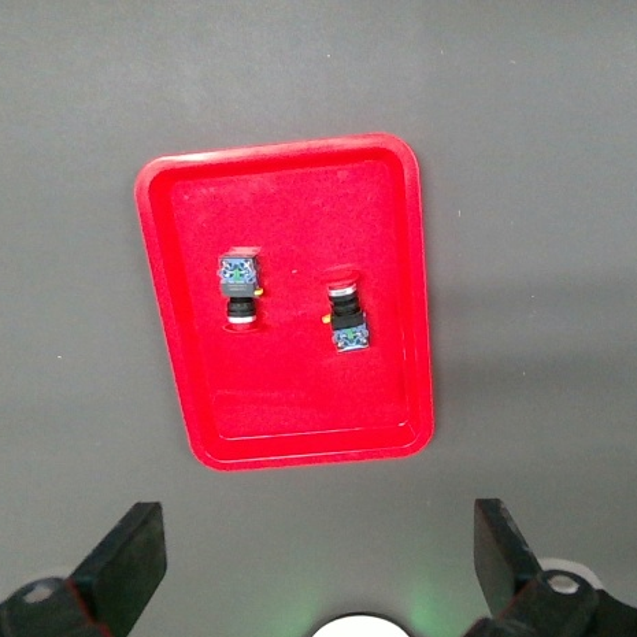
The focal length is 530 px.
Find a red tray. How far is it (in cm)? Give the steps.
Pixel: (297, 397)
Opposite edges: (273, 146), (305, 464)
Size in the image = sqrt((305 - 273)^2 + (464 - 146)^2) = 320 px
Real size ≈ 33.1 cm
Distance from the camera = focal length * real size / size in the image = 530 * 33.1 / 320 = 54.8 cm
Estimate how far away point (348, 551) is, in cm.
65.3
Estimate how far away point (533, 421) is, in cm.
59.5
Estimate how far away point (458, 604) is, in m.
0.678
